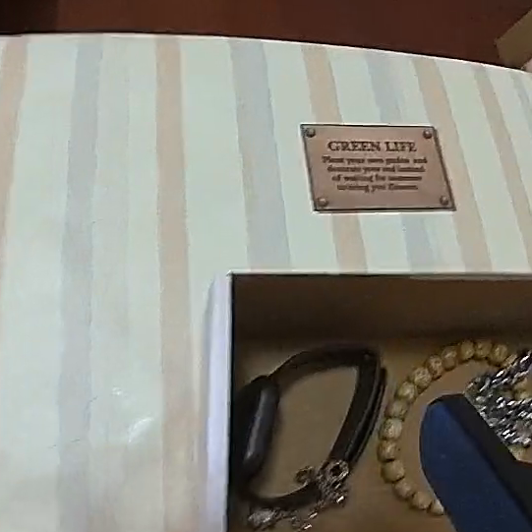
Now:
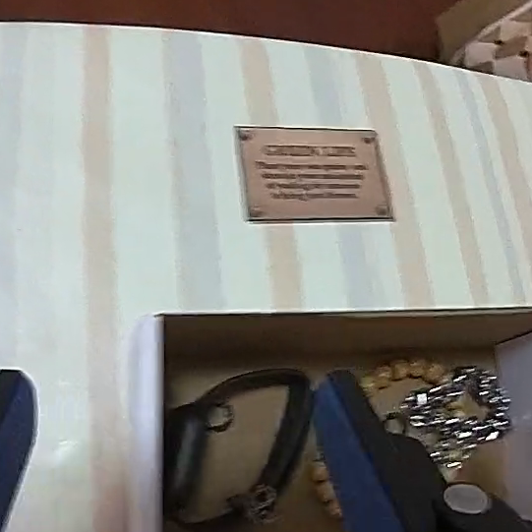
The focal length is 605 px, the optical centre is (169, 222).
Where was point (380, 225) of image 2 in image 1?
[442, 215]
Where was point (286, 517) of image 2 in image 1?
[356, 494]
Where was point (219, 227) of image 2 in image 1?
[288, 216]
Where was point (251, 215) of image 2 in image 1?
[317, 205]
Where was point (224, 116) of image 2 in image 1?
[290, 116]
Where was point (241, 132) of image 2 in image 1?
[306, 129]
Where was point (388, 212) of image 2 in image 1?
[450, 203]
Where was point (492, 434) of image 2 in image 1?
out of view
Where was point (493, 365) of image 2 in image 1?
out of view
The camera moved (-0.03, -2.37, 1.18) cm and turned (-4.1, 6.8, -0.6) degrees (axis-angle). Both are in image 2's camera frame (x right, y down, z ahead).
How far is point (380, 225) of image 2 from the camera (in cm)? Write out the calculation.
Same point in image 1: (442, 215)
Lens distortion: too large to triangulate
Depth ≈ 27.3 cm
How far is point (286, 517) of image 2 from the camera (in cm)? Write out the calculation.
Same point in image 1: (356, 494)
Lens distortion: too large to triangulate
Depth ≈ 21.9 cm
